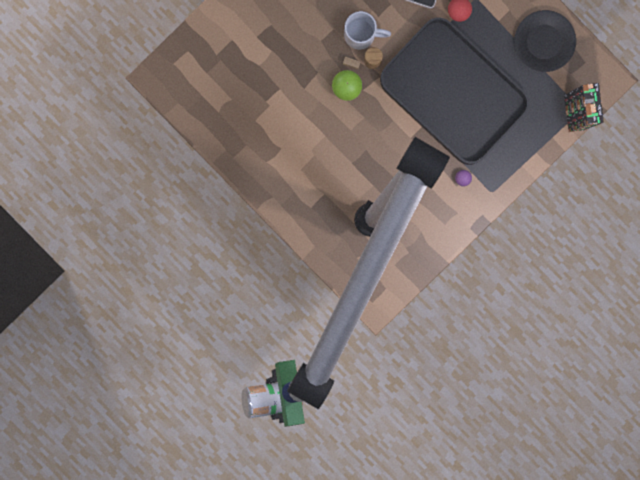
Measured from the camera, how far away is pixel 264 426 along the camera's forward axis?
120.85 inches

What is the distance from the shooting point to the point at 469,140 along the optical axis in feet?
7.960

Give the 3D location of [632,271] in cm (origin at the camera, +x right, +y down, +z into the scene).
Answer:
(94.5, 9.5, 306.7)

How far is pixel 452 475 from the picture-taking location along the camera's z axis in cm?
307.1

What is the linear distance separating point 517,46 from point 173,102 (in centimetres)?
83.2

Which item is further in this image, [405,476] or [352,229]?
[405,476]

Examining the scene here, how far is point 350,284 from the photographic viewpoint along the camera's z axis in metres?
1.790

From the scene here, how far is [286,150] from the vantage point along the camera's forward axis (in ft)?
7.974

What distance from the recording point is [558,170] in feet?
10.054

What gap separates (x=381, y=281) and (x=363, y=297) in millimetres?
649

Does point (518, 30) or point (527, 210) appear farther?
point (527, 210)

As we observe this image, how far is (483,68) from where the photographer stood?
2.425 meters

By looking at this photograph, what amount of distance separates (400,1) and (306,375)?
1015 mm

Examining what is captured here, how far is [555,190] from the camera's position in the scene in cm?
306.5

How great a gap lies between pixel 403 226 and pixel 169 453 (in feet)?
5.293

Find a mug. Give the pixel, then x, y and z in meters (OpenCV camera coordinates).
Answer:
(362,30), at (0.102, -0.501, 2.425)

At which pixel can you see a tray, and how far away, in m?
[454,91], 2.425 m

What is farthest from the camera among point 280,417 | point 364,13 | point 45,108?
point 45,108

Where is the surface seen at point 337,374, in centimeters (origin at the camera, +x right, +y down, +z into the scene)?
(5.3, 40.7, 306.9)
